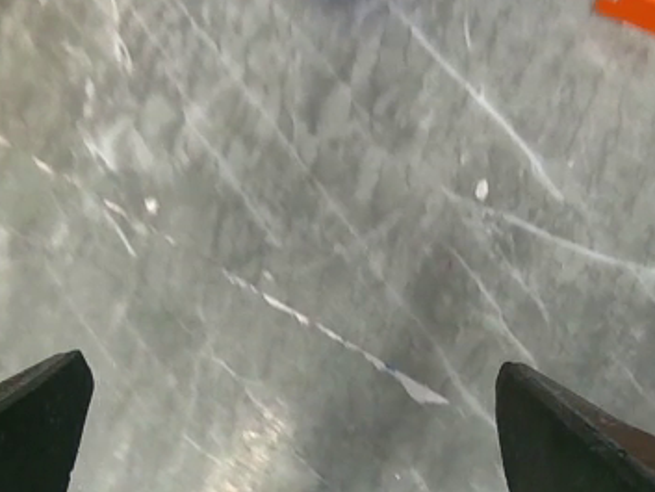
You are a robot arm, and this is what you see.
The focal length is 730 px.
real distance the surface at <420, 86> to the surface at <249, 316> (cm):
12
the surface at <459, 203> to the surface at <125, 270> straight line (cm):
15
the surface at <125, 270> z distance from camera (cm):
31
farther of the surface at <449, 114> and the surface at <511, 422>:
surface at <449, 114>
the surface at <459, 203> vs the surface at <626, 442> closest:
surface at <626, 442>
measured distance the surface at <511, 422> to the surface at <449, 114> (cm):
20
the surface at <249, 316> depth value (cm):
30
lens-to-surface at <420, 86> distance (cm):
32
